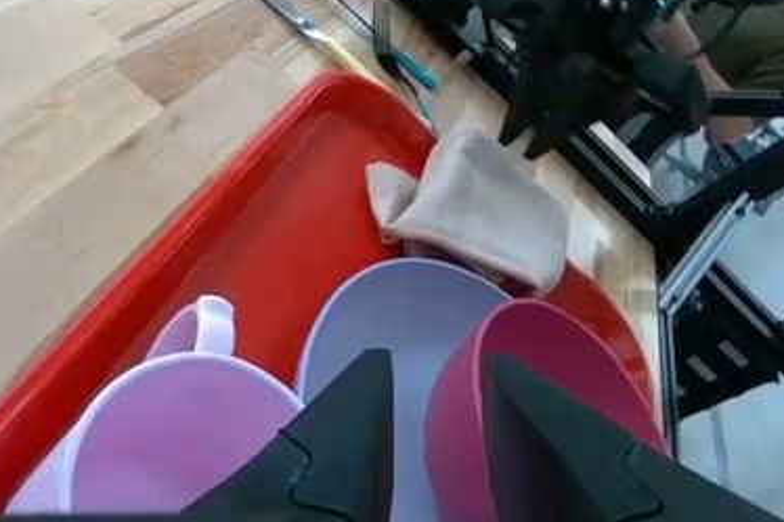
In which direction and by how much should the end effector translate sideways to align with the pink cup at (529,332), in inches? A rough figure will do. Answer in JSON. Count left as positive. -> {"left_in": -3}
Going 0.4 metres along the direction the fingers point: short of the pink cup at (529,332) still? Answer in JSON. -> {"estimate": false}
